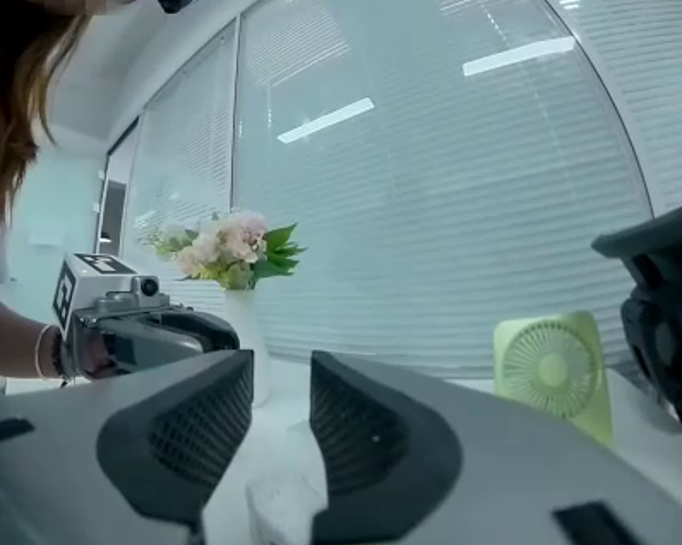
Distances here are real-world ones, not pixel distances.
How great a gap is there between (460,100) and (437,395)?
648 millimetres

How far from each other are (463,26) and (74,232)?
286.9 cm

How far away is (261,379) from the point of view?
412mm

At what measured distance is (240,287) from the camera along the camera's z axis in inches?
15.69

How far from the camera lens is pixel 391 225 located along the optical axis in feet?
1.926

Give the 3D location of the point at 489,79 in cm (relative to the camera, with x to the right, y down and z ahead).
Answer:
(36.3, -41.2, 47.3)

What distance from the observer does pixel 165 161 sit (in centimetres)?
108.4

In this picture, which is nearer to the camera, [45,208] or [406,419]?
[406,419]

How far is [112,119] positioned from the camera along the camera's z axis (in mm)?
1748

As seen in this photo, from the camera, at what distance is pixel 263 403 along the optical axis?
15.93 inches

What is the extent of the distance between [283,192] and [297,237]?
14.7cm

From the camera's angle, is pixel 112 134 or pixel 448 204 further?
pixel 112 134

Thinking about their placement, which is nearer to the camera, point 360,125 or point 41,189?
point 360,125

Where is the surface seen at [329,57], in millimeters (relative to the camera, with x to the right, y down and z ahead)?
(-3, -664, 647)

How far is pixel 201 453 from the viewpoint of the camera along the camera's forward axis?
7.5cm

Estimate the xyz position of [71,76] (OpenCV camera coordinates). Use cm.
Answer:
(-274.8, -199.6, 127.0)

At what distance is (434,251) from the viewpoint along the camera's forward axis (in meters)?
0.549

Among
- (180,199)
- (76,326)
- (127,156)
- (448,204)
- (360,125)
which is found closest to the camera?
(76,326)

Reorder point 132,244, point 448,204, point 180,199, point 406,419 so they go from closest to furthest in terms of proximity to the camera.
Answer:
point 406,419 → point 448,204 → point 180,199 → point 132,244

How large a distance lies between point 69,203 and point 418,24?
2.793 meters

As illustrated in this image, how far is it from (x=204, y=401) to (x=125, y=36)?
10.772ft

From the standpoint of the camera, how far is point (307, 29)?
0.683 meters

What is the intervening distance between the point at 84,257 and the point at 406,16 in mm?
927
